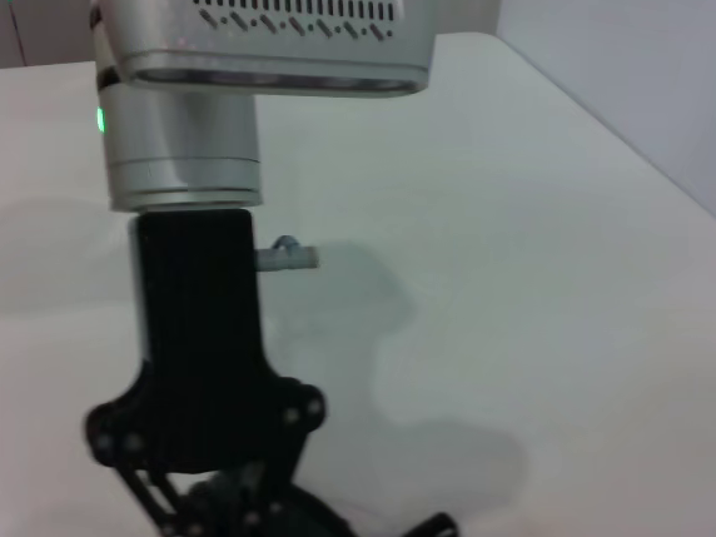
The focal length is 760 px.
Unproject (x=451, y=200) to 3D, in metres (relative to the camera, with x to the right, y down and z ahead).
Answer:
(0.070, -0.051, 0.571)

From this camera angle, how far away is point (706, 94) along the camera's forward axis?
1.838 feet

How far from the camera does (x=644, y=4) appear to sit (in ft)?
1.991

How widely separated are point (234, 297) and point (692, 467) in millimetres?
265

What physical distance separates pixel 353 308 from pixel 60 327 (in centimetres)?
17.1

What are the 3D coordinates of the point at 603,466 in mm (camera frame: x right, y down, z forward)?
(125, 101, 388)

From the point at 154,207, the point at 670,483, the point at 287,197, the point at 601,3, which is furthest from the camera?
the point at 601,3

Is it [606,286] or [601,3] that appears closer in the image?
[606,286]

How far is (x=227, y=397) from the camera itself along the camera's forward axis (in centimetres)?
27.0

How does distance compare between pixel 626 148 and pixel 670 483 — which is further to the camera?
pixel 626 148

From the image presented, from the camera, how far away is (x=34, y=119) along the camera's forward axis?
62.0 centimetres

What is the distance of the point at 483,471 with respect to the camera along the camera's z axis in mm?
380

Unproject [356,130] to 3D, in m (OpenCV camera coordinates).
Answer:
(-0.002, -0.117, 0.644)

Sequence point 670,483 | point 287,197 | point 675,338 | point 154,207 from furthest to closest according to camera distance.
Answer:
point 287,197
point 675,338
point 670,483
point 154,207

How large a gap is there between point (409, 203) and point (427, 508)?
26.1 centimetres

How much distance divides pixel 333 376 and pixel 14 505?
16.9cm

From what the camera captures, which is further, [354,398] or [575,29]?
[575,29]

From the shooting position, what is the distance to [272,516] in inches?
11.40

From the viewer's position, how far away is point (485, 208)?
0.565 metres

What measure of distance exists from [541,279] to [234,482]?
283mm

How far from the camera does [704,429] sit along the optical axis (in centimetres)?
41.3

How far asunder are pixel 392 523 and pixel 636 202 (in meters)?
0.349

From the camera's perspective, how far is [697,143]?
57.6cm
